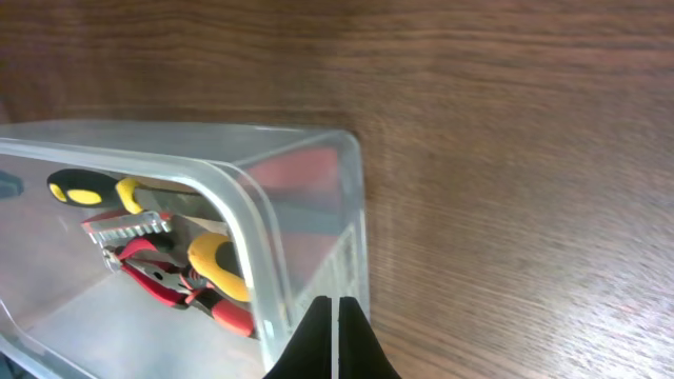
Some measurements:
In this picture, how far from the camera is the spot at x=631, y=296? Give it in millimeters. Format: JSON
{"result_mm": 140}

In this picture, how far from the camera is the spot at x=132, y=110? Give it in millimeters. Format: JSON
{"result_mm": 244}

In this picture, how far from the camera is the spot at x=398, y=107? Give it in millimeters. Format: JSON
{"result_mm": 156}

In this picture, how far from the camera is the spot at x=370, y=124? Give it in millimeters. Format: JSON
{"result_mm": 166}

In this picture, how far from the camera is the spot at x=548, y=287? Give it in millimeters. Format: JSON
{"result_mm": 155}

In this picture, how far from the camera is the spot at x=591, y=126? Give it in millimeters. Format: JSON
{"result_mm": 126}

